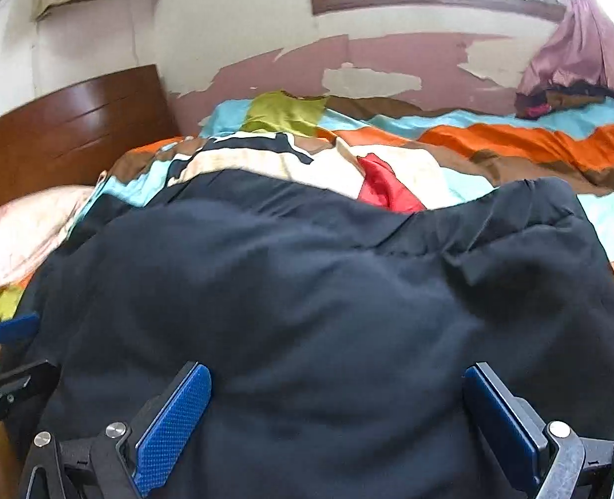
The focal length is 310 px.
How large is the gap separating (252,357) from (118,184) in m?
0.84

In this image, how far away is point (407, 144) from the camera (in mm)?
608

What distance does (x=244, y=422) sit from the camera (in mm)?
101

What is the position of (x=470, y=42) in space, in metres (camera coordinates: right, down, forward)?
(0.541, -0.751, 0.772)

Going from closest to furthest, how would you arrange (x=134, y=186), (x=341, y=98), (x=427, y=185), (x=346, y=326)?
(x=346, y=326), (x=427, y=185), (x=134, y=186), (x=341, y=98)

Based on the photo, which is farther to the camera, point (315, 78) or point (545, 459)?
point (315, 78)

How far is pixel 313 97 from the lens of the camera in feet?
3.53

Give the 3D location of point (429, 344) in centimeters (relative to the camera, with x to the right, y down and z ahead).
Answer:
(4.8, 3.7, 10.9)

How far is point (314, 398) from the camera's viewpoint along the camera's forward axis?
101 millimetres

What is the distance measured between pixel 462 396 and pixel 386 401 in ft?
0.10

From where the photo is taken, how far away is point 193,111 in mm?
1415

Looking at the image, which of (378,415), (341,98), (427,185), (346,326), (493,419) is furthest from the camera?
(341,98)

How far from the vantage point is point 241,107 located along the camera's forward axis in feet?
3.38

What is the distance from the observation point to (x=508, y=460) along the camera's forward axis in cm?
5.8

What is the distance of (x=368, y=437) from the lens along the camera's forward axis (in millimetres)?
88

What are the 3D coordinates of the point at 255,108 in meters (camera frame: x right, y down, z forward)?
(-0.190, -0.505, 0.997)

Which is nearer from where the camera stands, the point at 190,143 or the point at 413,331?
the point at 413,331

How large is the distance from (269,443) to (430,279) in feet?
0.33

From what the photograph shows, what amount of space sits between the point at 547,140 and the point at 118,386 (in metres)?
0.85

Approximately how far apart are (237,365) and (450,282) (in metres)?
0.10

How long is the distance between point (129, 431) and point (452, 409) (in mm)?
109

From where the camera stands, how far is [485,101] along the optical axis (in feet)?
2.83

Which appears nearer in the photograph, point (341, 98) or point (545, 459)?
point (545, 459)
